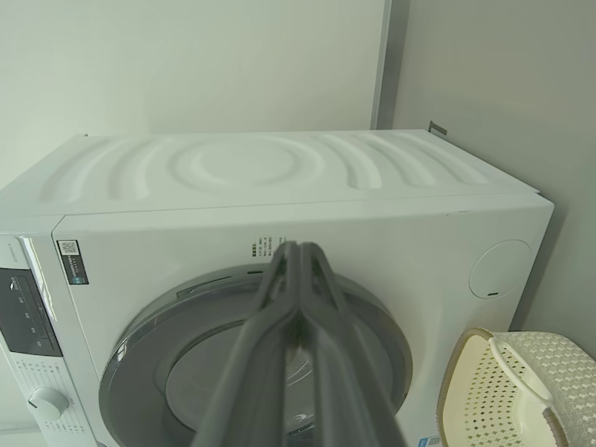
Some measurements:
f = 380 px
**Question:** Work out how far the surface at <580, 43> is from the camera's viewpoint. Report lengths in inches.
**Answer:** about 20.3 inches

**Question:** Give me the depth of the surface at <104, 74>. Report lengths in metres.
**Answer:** about 0.860 metres

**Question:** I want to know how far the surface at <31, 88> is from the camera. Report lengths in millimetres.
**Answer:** about 844 millimetres

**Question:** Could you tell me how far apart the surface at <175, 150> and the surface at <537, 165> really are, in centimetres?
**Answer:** about 59.3 centimetres

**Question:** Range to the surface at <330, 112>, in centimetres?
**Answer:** about 99.3 centimetres

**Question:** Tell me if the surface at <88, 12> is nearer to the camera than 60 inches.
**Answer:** yep

